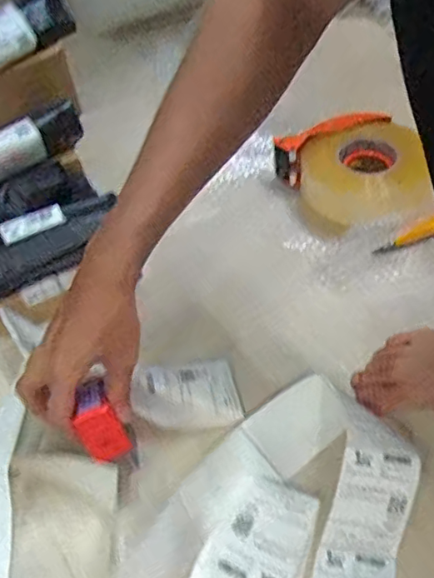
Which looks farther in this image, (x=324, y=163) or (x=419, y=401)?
(x=324, y=163)

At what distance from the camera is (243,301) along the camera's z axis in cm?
70.6

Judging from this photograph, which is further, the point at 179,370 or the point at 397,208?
the point at 397,208

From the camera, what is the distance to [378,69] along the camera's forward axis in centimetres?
80.6

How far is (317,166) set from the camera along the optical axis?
78.7 cm

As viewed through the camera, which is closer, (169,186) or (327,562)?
(169,186)

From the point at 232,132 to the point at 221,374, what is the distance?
28.5cm

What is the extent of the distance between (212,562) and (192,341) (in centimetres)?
25.7

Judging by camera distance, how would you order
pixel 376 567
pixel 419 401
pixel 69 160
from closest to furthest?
pixel 376 567, pixel 419 401, pixel 69 160

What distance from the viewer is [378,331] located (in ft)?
2.25

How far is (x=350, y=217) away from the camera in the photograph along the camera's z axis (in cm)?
74.0

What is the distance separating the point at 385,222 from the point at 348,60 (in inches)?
9.44

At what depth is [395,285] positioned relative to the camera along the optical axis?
701 mm

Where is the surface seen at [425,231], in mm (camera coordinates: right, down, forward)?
(268, -74, 709)

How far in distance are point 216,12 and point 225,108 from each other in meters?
0.07

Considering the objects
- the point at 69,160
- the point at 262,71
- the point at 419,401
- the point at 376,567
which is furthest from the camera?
the point at 69,160

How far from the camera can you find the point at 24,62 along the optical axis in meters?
0.71

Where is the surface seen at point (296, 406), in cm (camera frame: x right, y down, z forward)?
(8.2, 12.1, 55.9)

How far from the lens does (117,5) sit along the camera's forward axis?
37.46 inches

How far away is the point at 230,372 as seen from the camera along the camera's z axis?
2.104 ft

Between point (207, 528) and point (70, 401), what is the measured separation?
18.2 cm

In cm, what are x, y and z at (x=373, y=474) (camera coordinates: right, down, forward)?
(14.4, 17.0, 49.1)

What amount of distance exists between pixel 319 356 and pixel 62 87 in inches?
21.00
